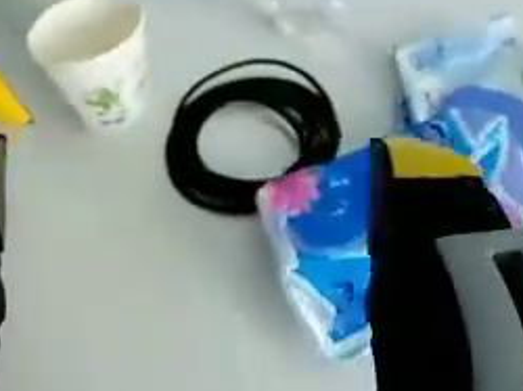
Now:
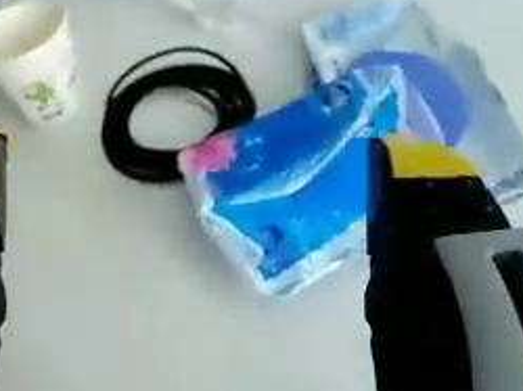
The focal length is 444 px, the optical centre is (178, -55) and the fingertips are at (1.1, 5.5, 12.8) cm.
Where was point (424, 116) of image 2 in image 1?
[522, 174]
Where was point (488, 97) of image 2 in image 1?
out of view
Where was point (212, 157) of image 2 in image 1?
[293, 197]
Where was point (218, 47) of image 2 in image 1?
[304, 62]
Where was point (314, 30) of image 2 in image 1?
[410, 57]
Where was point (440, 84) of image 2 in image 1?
out of view
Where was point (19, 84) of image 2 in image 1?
[82, 89]
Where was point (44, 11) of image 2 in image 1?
[118, 7]
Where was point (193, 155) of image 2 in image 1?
[273, 193]
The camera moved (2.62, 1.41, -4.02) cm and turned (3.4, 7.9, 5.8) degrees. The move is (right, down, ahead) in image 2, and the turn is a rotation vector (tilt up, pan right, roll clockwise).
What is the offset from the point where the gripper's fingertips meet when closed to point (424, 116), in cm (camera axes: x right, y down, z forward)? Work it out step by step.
Same point in image 1: (522, 174)
Lens distortion: too large to triangulate
Depth by eye ≈ 21.1 cm
Right of the camera ≈ 14.0 cm
Down from the camera ≈ 9.7 cm
Offset = (right, down, depth) - fingertips = (14.0, 9.7, 21.1) - (1.1, 5.5, 12.8) = (12.9, 4.2, 8.3) cm
Is that point where the fingertips would close? no
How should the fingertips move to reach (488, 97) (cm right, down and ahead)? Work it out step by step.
Same point in image 1: out of view, so can't triangulate
Depth by eye ≈ 23.4 cm
Right of the camera ≈ 21.0 cm
Down from the camera ≈ 10.3 cm
Offset = (right, down, depth) - fingertips = (21.0, 10.3, 23.4) - (1.1, 5.5, 12.8) = (19.9, 4.8, 10.6) cm
Is that point where the fingertips would close? no
